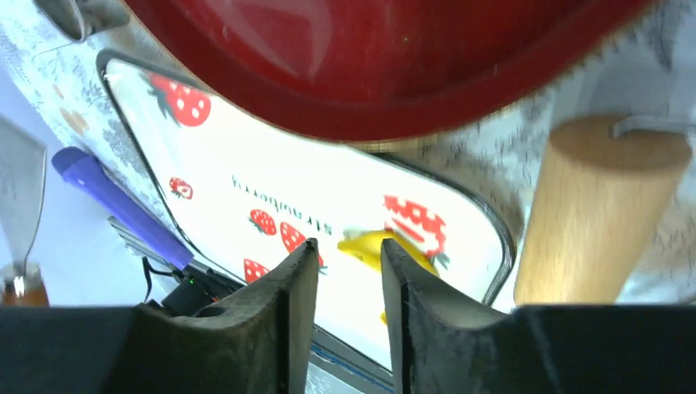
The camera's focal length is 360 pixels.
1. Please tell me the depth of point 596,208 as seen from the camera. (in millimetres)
114 millimetres
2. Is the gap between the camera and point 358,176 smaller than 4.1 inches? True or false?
false
